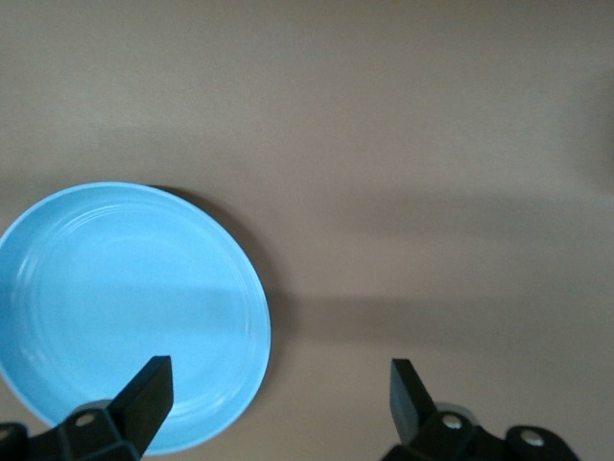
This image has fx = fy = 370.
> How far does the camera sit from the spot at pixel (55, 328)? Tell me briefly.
The depth of the spot at pixel (55, 328) is 0.273 metres.
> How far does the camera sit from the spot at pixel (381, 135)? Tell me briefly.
The depth of the spot at pixel (381, 135) is 0.247 metres.
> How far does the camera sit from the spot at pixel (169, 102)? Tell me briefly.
The depth of the spot at pixel (169, 102) is 0.248 metres.
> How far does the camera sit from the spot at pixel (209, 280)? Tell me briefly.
The depth of the spot at pixel (209, 280) is 0.264 metres.
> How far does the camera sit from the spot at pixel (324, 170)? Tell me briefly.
The depth of the spot at pixel (324, 170) is 0.253 metres.
